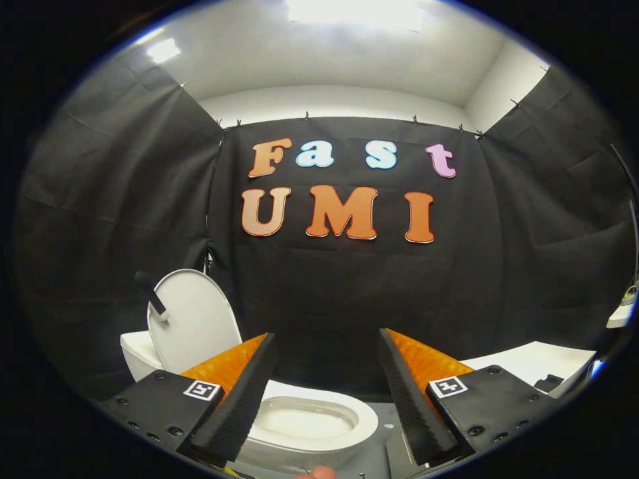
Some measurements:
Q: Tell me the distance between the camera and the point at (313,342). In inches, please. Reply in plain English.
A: About 46.4 inches from the camera.
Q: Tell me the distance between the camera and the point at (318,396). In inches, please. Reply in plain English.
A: About 21.4 inches from the camera.
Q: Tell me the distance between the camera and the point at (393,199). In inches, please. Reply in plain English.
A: About 47.4 inches from the camera.
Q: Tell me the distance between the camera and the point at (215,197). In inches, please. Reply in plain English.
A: About 55.5 inches from the camera.
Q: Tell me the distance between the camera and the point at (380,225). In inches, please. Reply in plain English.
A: About 47.1 inches from the camera.
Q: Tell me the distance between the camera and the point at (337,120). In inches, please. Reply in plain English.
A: About 54.0 inches from the camera.
